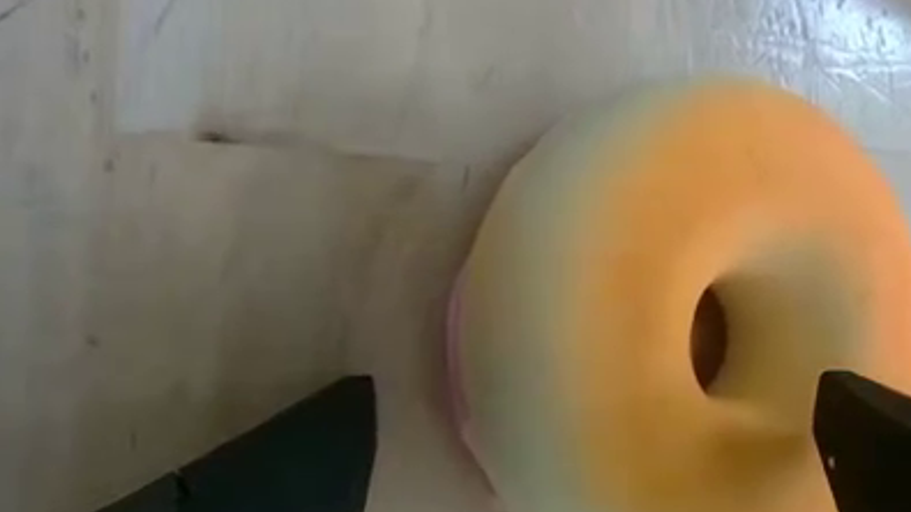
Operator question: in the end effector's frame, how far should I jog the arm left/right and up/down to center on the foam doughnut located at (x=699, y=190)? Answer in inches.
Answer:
Shift 0.4 in to the right and 1.3 in up.
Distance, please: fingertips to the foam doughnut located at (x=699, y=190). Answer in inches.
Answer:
Something like 1.4 in.
